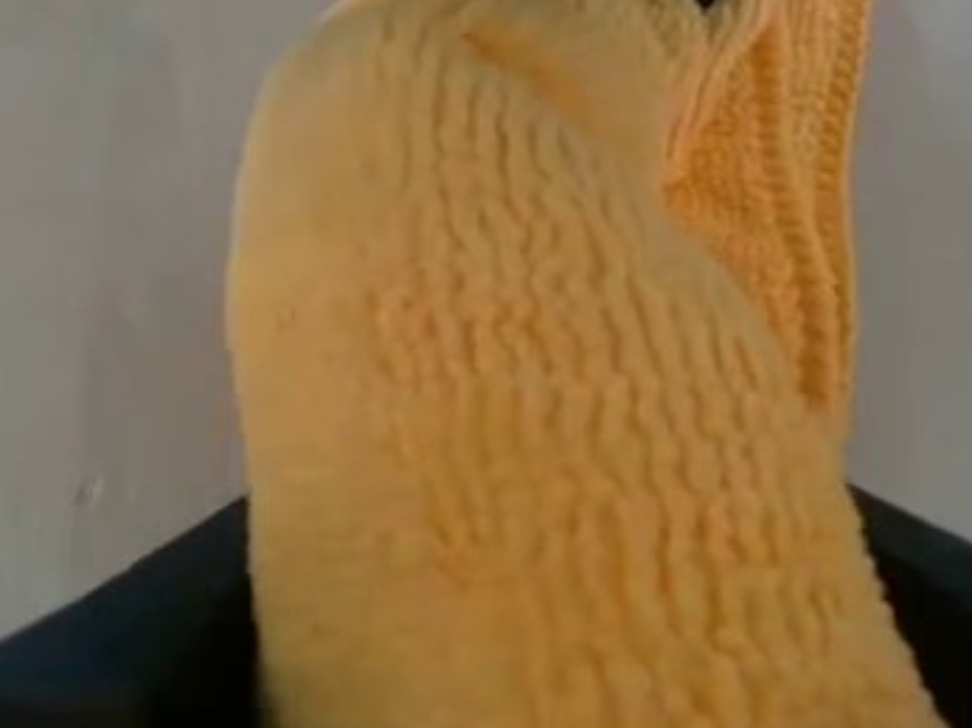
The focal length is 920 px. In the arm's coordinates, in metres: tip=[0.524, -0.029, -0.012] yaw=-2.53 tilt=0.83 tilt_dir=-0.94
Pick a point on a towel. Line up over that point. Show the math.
Towel: at (532, 501)
Spot straight below the gripper: (562, 517)
Error right in the image ≈ -0.006 m
Error up in the image ≈ -0.012 m
Image right, in the arm's axes = (cos(yaw), sin(yaw)) = (cos(-2.53), sin(-2.53)) = (-0.819, -0.574)
Image up, in the arm's axes = (-sin(yaw), cos(yaw)) = (0.574, -0.819)
Move = error right × image right + error up × image up = -0.006 × (-0.819, -0.574) + (-0.012) × (0.574, -0.819) = (-0.002, 0.013) m
Target = tip + move = (0.524, -0.029) + (-0.002, 0.013) = (0.522, -0.016) m
Distance to move = √((-0.002)² + 0.013²) = 0.013 m
Lined up before moving (within 0.02 m)? 0.013 < 0.02, so yes
